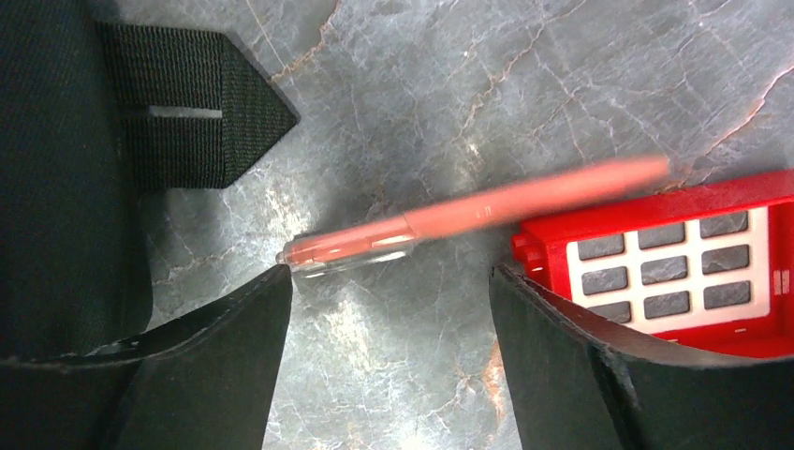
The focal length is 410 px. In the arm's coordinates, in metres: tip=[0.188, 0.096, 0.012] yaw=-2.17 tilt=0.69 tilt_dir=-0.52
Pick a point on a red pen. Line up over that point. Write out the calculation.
Red pen: at (469, 217)
Going straight down, the gripper lands at: (392, 265)
Offset right in the image ~ 0.029 m
Offset up in the image ~ 0.020 m
Image right, in the arm's axes = (cos(yaw), sin(yaw)) = (cos(-2.17), sin(-2.17)) = (-0.564, -0.826)
Image up, in the arm's axes = (-sin(yaw), cos(yaw)) = (0.826, -0.564)
Move = offset right * image right + offset up * image up = 0.029 * (-0.564, -0.826) + 0.020 * (0.826, -0.564) = (0.000, -0.035) m
Goal = tip + move = (0.188, 0.096) + (0.000, -0.035) = (0.188, 0.061) m
Length of the move = sqrt(0.000**2 + (-0.035)**2) = 0.035 m
Lined up before the move (within 0.02 m)? 0.035 >= 0.02, so no
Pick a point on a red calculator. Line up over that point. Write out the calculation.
Red calculator: at (673, 266)
Going straight down, the gripper lands at: (392, 265)
Offset right in the image ~ 0.105 m
Offset up in the image ~ 0.001 m
Image right, in the arm's axes = (cos(yaw), sin(yaw)) = (cos(-2.17), sin(-2.17)) = (-0.564, -0.826)
Image up, in the arm's axes = (-sin(yaw), cos(yaw)) = (0.826, -0.564)
Move = offset right * image right + offset up * image up = 0.105 * (-0.564, -0.826) + 0.001 * (0.826, -0.564) = (-0.058, -0.087) m
Goal = tip + move = (0.188, 0.096) + (-0.058, -0.087) = (0.130, 0.009) m
Length of the move = sqrt((-0.058)**2 + (-0.087)**2) = 0.105 m
Lined up before the move (within 0.02 m)? 0.105 >= 0.02, so no
